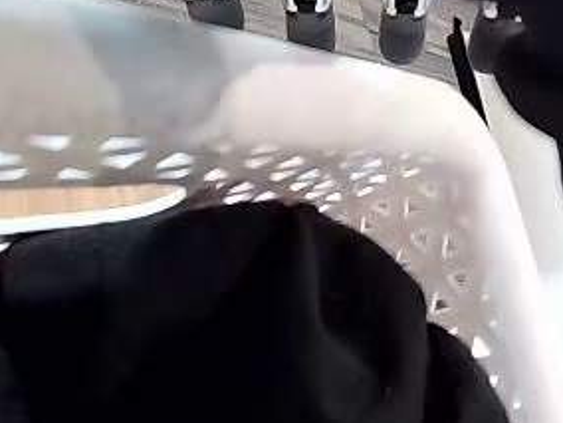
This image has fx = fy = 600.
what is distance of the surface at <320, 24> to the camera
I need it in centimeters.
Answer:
Estimated at 18.3 cm.
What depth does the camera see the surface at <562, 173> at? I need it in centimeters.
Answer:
The camera is 6.4 cm from the surface at <562, 173>.
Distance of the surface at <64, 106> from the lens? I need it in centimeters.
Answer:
Roughly 7.8 cm from the viewpoint.
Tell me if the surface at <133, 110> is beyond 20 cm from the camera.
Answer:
No.
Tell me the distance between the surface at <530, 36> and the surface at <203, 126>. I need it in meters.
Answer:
Best guess: 0.047 m.
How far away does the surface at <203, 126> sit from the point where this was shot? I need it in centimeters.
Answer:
Estimated at 8.7 cm.
